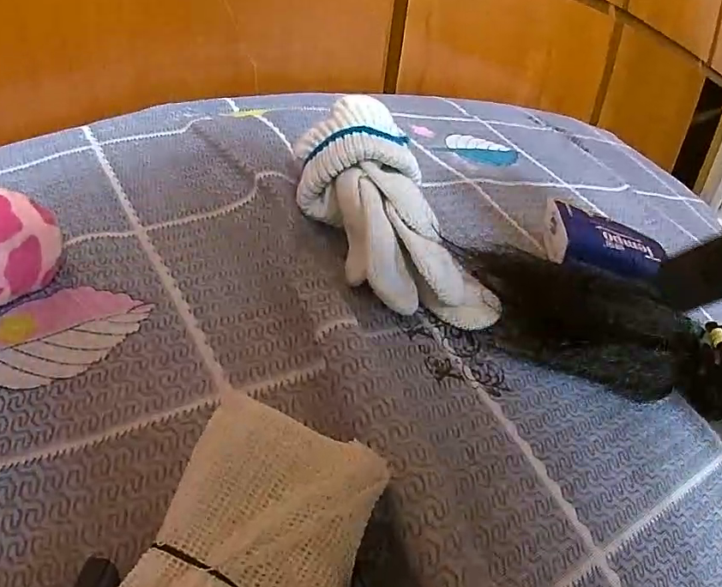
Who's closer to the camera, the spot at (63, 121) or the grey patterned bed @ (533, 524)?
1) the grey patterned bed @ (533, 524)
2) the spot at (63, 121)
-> 1
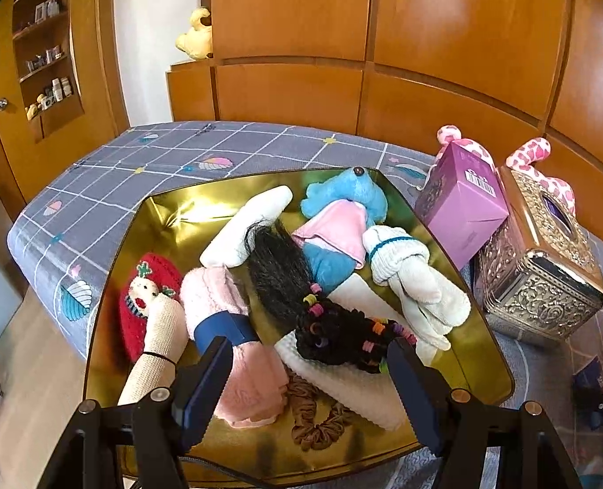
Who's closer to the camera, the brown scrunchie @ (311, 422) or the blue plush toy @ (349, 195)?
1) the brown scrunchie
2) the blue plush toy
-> 1
